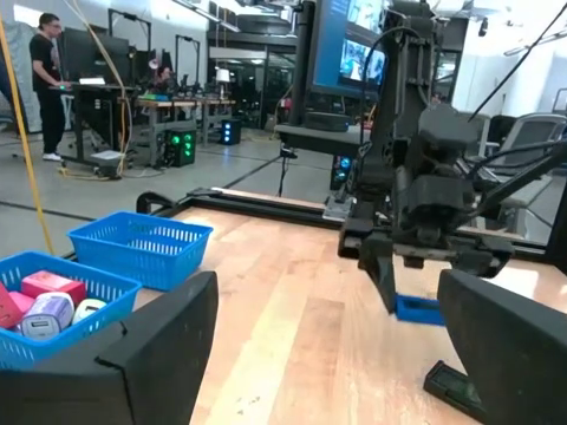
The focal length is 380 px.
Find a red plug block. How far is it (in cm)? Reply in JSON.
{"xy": [43, 282], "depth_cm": 36.7}
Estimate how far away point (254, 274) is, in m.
0.544
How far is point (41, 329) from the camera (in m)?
0.300
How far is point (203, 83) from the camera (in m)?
4.832
